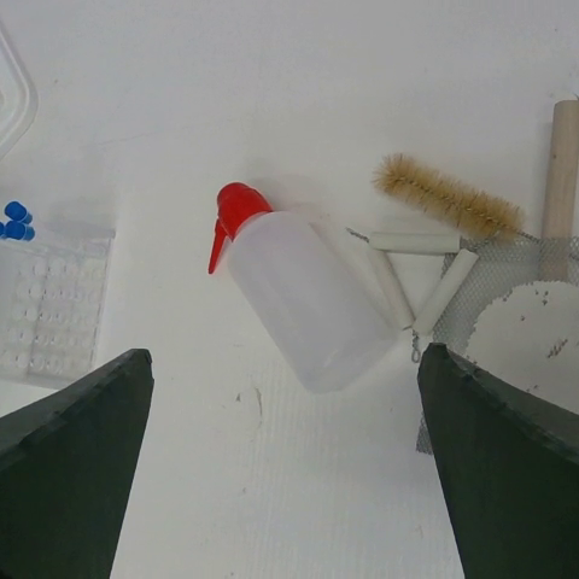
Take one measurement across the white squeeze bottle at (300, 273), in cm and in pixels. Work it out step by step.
Real size ≈ 5.6 cm
Edge pixels: (256, 311), (328, 251)
Size in the image = √((328 - 256)² + (311 - 251)²) = 94 px
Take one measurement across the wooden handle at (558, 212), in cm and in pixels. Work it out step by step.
Real size ≈ 9.2 cm
Edge pixels: (552, 278), (569, 101)
Size in the image = √((569 - 552)² + (278 - 101)²) = 178 px
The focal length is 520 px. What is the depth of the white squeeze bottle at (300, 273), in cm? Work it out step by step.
Depth = focal length × real size / size in the image = 520 × 5.6 / 94 = 31.0 cm
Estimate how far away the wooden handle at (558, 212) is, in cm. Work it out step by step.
Depth = focal length × real size / size in the image = 520 × 9.2 / 178 = 26.9 cm
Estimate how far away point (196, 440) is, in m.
0.368
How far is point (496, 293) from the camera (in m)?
0.287
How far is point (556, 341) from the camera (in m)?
0.253
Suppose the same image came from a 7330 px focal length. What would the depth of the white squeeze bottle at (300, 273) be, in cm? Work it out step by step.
Depth = focal length × real size / size in the image = 7330 × 5.6 / 94 = 436.7 cm
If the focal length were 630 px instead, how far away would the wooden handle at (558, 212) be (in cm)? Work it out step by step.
Depth = focal length × real size / size in the image = 630 × 9.2 / 178 = 32.6 cm
